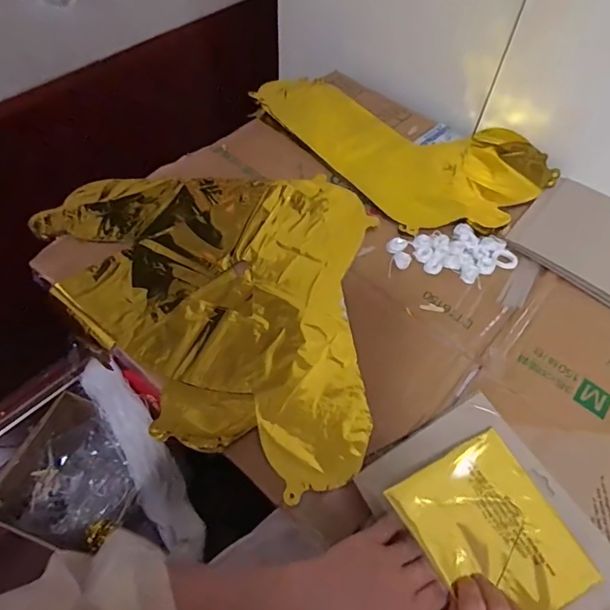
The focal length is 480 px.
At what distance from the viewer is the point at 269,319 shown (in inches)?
20.84

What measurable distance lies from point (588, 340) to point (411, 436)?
255mm

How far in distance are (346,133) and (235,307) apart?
13.99 inches

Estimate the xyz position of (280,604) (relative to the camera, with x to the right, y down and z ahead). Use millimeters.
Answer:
(-19, 235, 373)

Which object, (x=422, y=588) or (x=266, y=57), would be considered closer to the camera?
(x=422, y=588)

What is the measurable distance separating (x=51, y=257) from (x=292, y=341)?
0.338 metres

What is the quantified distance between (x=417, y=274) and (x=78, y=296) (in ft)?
1.306

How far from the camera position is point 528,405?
491mm

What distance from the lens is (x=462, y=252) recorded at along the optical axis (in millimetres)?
591

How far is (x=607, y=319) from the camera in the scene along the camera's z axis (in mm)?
561

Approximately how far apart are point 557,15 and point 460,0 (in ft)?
0.532

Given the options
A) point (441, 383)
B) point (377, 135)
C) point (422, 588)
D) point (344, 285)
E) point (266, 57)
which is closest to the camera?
point (422, 588)

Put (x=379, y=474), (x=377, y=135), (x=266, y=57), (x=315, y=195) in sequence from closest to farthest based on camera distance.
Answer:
(x=379, y=474), (x=315, y=195), (x=377, y=135), (x=266, y=57)

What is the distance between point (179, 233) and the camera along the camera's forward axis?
2.024 feet

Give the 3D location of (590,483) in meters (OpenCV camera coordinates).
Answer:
(0.270, 0.169, 0.452)

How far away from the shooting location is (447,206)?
63.5cm

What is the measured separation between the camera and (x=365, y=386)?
49.5 cm

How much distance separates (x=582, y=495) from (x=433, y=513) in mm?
158

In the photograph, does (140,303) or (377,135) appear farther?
(377,135)

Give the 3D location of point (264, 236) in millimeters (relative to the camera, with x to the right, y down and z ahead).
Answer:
(-50, -85, 592)

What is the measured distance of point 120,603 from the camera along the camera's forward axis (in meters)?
0.345

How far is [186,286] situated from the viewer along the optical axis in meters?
0.555

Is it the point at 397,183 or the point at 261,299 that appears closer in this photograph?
the point at 261,299
